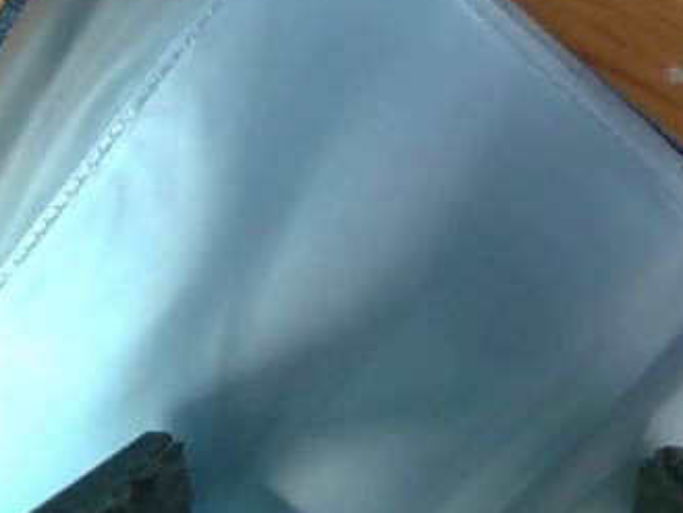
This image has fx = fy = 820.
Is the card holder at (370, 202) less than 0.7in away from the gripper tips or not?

No.

